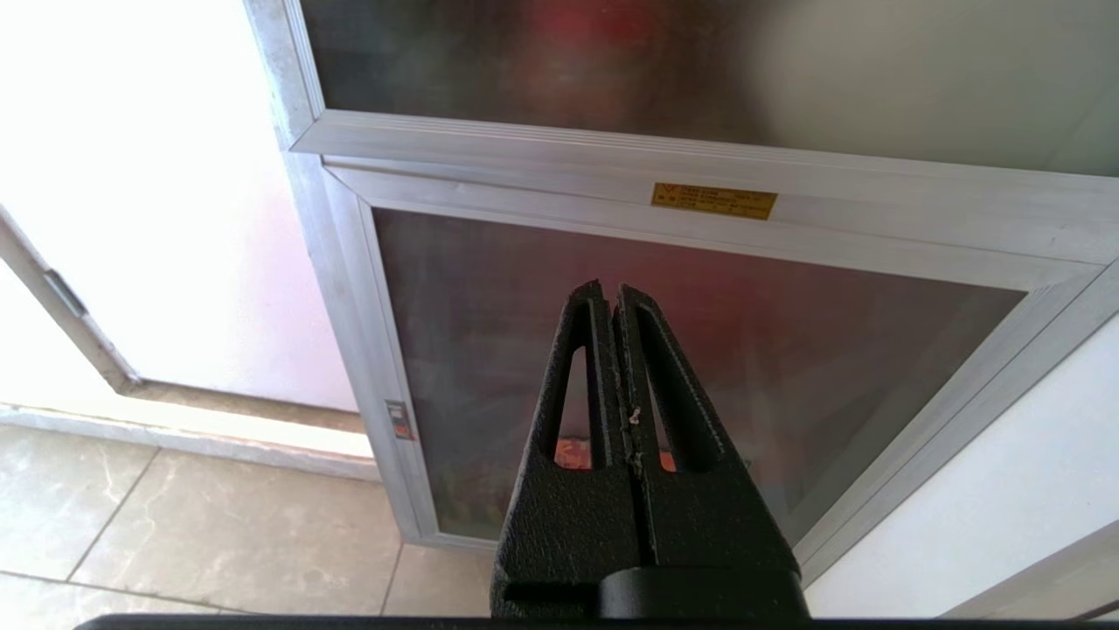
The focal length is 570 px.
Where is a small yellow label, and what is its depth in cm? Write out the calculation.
Position in the image: (713, 201)
Edges: (652, 196), (773, 207)
Size in the image = sqrt((773 - 652)**2 + (207 - 196)**2) = 121 px
True size ~ 8.9 cm
Distance from the camera = focal length * true size / size in the image = 570 * 8.9 / 121 = 41.9 cm
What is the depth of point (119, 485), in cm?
117.5
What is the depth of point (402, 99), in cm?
40.4
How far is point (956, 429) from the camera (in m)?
0.559
